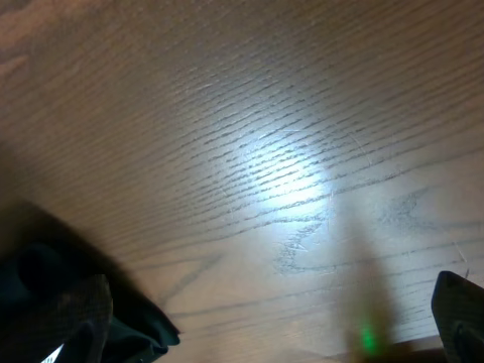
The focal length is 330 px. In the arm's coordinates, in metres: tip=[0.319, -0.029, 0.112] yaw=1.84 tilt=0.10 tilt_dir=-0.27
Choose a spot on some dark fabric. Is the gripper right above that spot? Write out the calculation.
Dark fabric: pixel (8, 287)
Where the gripper would land: (281, 136)
Error right in the picture ≈ -0.218 m
Error up in the picture ≈ -0.129 m
Picture right, in the arm's axes = (cos(yaw), sin(yaw)) = (cos(1.84), sin(1.84)) = (-0.266, 0.964)
Picture up, in the arm's axes = (-sin(yaw), cos(yaw)) = (-0.964, -0.266)
Move = error right × picture right + error up × picture up = -0.218 × (-0.266, 0.964) + (-0.129) × (-0.964, -0.266) = (0.182, -0.176) m
Target = tip + move = (0.319, -0.029) + (0.182, -0.176) = (0.501, -0.205) m
Length of the move = √(0.182² + (-0.176)²) = 0.253 m
Lined up (within 0.02 m)? 0.253 ≥ 0.02, so no
